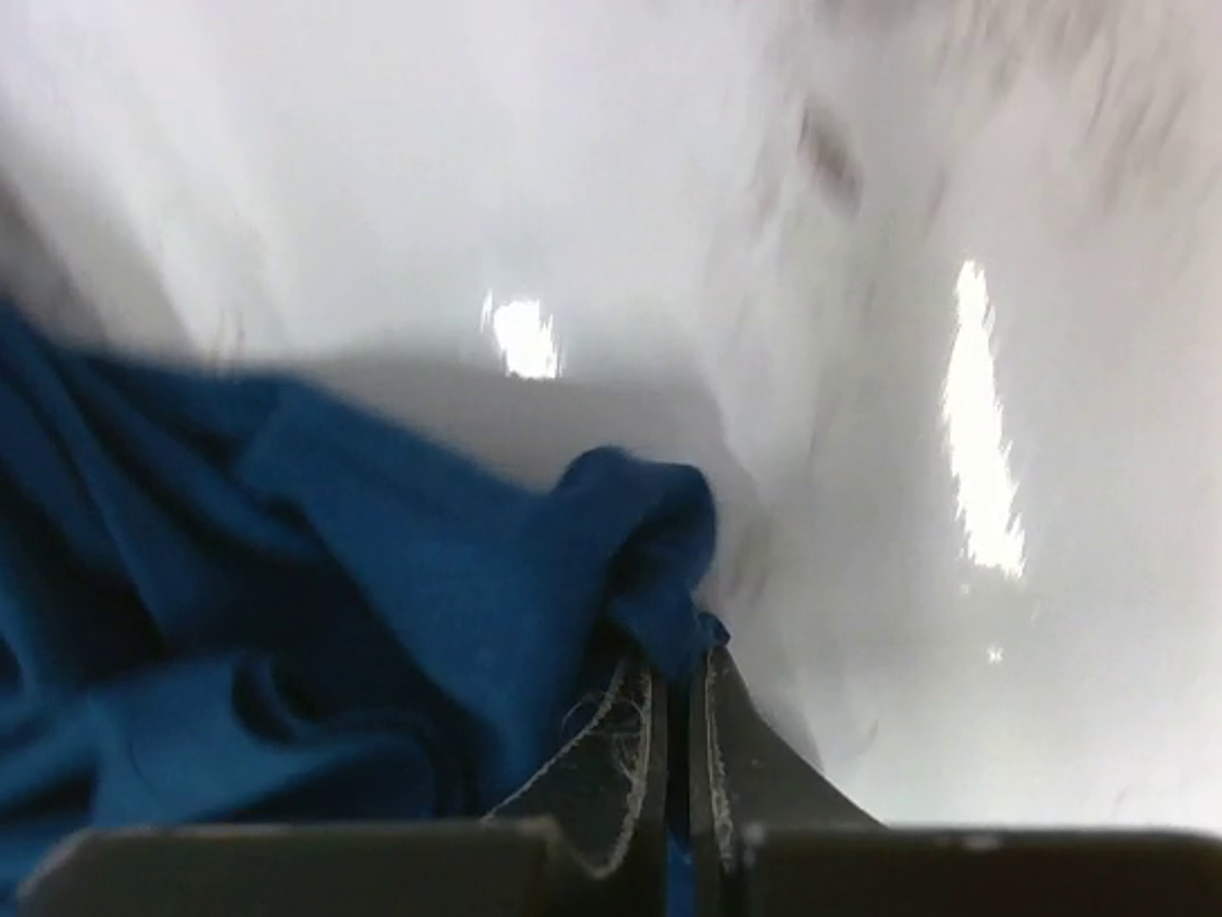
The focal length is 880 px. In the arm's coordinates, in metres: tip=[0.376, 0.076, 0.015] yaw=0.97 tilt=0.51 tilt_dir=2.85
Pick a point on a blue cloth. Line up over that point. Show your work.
Blue cloth: at (266, 607)
Going straight down, the gripper lands at: (687, 653)
Gap right in the image ≈ -0.072 m
Gap up in the image ≈ 0.009 m
Image right, in the arm's axes = (cos(yaw), sin(yaw)) = (cos(0.97), sin(0.97)) = (0.565, 0.825)
Image up, in the arm's axes = (-sin(yaw), cos(yaw)) = (-0.825, 0.565)
Move = gap right * image right + gap up * image up = -0.072 * (0.565, 0.825) + 0.009 * (-0.825, 0.565) = (-0.048, -0.054) m
Goal = tip + move = (0.376, 0.076) + (-0.048, -0.054) = (0.328, 0.022) m
Length of the move = sqrt((-0.048)^2 + (-0.054)^2) = 0.072 m
Lined up before moving (within 0.02 m)? 0.072 >= 0.02, so no
